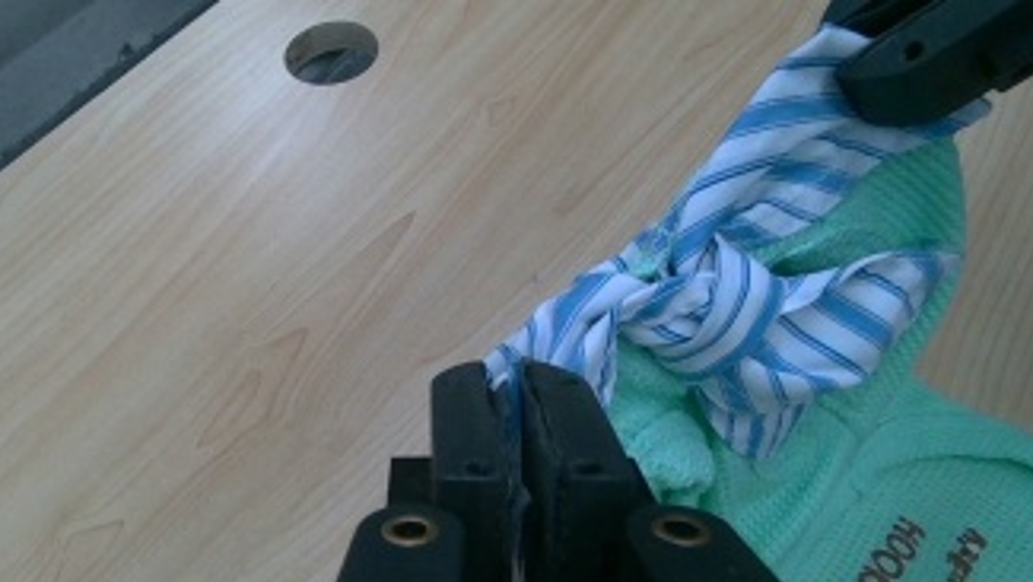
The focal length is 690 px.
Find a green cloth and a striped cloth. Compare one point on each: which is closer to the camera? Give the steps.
Green cloth: at (916, 516), depth ≈ 21.2 cm
Striped cloth: at (767, 338), depth ≈ 11.3 cm
Depths: 11.3 < 21.2
Closer: striped cloth
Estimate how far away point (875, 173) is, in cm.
11.6
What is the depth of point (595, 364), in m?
0.10
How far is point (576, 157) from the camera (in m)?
0.31
